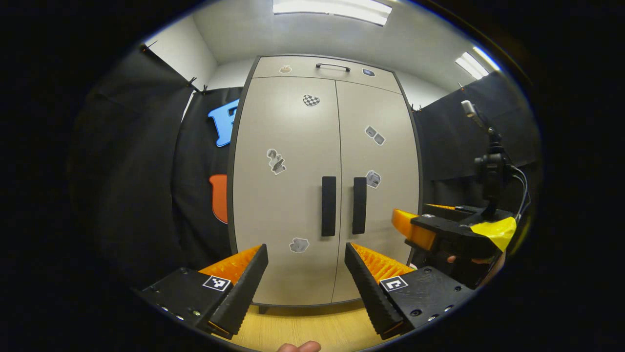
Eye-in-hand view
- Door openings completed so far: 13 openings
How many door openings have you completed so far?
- 13 openings
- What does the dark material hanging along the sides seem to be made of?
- It looks like black fabric.
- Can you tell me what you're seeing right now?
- I see a closed beige two-door cabinet with stickers on it, standing on a light wood surface with dark curtains around it and gripper jaws in front.
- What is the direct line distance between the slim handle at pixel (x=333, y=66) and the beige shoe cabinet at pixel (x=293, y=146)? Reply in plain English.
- About 35.7 cm.
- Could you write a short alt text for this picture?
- Fisheye view of orange-and-black gripper fingers facing a sticker-covered cabinet.
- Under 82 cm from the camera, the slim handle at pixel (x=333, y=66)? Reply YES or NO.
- YES.
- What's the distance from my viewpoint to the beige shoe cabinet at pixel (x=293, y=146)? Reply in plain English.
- I'd say 34.3 cm.
